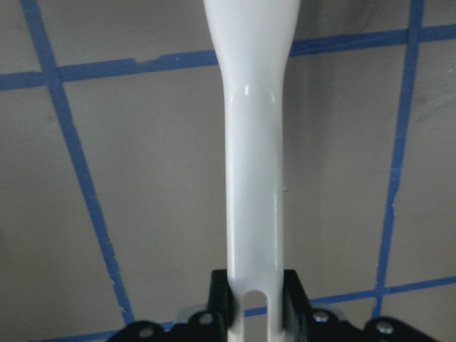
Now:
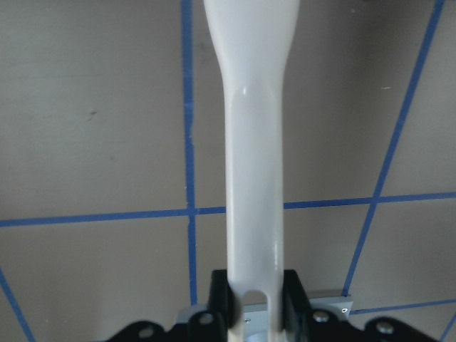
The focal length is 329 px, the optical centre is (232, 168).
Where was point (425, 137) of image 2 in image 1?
out of view
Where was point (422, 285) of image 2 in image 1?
out of view
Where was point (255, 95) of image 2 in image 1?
moved
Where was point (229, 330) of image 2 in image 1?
moved
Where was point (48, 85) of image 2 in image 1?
hidden
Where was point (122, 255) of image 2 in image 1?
out of view
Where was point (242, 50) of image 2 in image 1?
moved
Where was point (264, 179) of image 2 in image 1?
moved
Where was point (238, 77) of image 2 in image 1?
moved
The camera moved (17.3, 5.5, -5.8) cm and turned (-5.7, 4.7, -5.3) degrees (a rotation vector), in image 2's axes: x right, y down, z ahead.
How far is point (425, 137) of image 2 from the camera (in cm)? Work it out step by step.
Same point in image 1: out of view, so can't triangulate
Depth ~ 38.9 cm
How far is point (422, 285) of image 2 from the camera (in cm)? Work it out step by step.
Same point in image 1: out of view, so can't triangulate
Depth ~ 54.2 cm
